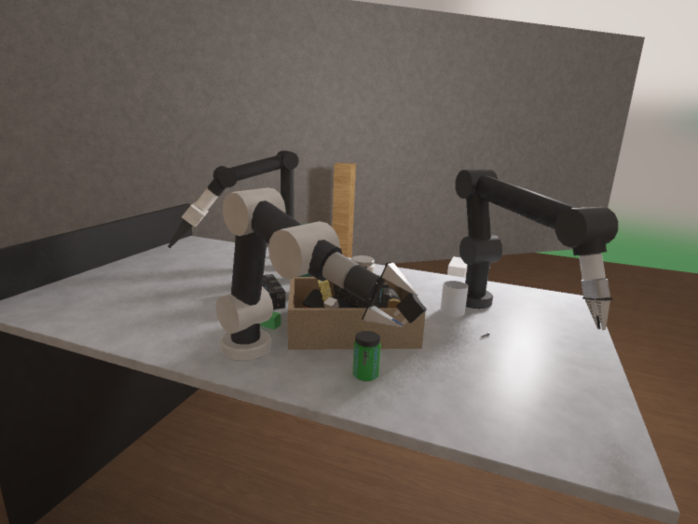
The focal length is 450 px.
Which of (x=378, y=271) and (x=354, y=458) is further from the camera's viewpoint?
(x=354, y=458)

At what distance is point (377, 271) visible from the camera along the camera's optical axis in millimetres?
1905

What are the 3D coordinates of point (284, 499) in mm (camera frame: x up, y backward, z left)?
(-989, -1880, 269)

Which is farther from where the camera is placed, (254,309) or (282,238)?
(254,309)

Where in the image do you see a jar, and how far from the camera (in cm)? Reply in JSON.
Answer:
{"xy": [366, 355], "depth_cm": 108.9}

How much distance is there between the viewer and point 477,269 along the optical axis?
1.558 m

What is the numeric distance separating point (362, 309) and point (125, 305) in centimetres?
81.6

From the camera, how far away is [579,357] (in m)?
1.277

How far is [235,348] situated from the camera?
1.176 meters

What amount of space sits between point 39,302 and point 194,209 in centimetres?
58.4

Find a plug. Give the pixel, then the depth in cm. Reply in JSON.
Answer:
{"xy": [410, 309], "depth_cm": 83.2}

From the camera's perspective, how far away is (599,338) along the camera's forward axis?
4.572ft

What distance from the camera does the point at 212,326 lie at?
1.362 m

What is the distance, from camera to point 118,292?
1584mm

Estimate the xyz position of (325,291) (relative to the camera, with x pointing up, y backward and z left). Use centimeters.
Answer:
(-8.7, -132.9, 7.0)

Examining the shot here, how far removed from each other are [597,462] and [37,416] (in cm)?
182.7

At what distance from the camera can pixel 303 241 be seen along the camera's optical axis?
88.5 centimetres

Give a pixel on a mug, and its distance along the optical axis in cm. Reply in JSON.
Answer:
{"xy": [454, 298], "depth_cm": 148.4}

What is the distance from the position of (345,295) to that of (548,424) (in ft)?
2.093

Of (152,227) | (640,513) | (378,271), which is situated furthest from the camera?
(152,227)
